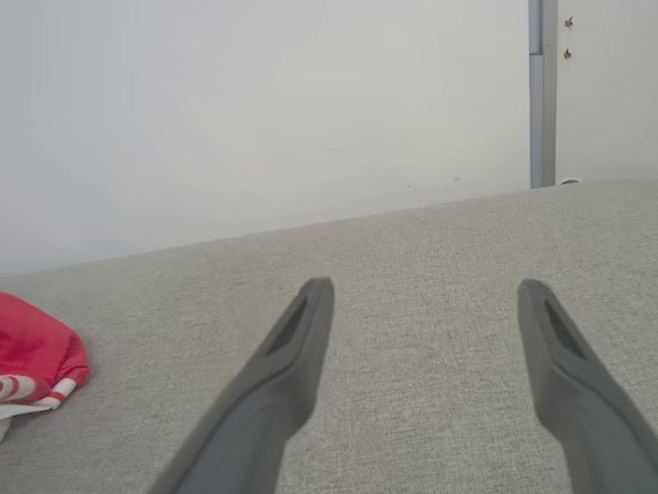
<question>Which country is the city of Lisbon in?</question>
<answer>Portugal</answer>
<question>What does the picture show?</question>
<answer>A gripper's two grey fingers reach over a grey fabric surface, with a red and white item at the left and a pale wall behind.</answer>
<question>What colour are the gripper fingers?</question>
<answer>The gripper fingers are grey.</answer>
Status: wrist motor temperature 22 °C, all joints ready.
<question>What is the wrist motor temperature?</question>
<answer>22 °C</answer>
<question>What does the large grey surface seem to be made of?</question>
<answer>Woven fabric</answer>
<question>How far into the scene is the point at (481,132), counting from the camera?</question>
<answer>562 mm</answer>
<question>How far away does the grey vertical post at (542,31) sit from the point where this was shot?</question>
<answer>524 mm</answer>
